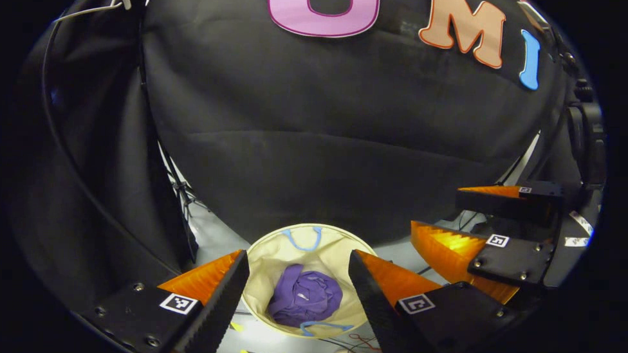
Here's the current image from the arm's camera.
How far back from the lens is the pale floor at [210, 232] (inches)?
34.9in
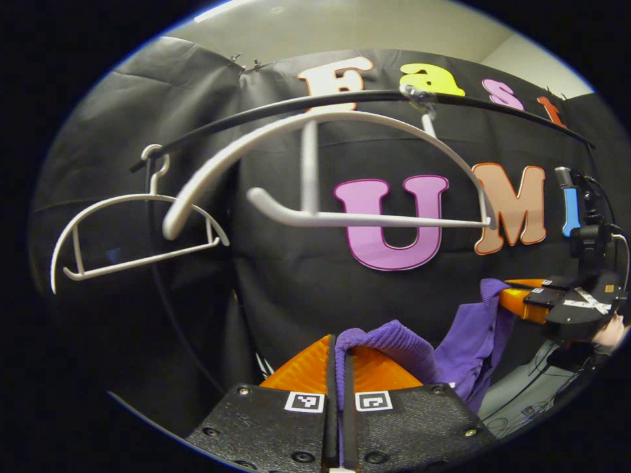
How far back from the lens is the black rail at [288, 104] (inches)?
7.5in
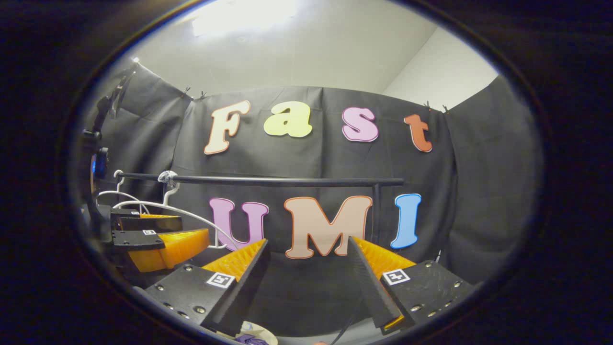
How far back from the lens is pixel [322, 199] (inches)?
23.6in
